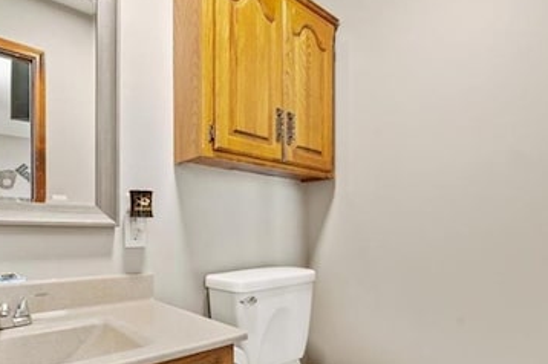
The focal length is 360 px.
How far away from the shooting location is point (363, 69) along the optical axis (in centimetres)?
166

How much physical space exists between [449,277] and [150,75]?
4.17ft

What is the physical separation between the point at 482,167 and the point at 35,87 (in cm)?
143

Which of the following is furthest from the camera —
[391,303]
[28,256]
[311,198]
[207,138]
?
[311,198]

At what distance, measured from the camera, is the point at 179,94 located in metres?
1.29

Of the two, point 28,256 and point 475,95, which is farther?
point 475,95

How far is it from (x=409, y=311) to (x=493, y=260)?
13.8 inches

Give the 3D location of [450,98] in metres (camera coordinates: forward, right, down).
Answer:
(1.40, 0.62, -0.28)

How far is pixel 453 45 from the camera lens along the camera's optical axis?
1415mm

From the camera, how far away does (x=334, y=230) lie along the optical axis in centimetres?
167

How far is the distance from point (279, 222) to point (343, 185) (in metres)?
0.33

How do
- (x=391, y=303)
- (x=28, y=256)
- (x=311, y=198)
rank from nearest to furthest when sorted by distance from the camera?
(x=28, y=256) < (x=391, y=303) < (x=311, y=198)

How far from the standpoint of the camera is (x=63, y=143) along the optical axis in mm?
1064

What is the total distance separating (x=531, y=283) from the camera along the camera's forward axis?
116 cm

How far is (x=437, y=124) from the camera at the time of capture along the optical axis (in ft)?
4.66

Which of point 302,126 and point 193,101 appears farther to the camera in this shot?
point 302,126

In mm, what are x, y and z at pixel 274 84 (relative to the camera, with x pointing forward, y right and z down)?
(1428, -6, -352)

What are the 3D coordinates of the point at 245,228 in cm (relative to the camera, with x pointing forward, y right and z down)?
(152, -13, 21)

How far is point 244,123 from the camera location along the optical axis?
1296mm

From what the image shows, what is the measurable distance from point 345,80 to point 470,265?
3.05 feet

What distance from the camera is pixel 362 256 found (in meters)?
1.56

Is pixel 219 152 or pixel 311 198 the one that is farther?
pixel 311 198

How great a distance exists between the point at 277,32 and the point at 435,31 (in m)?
0.58
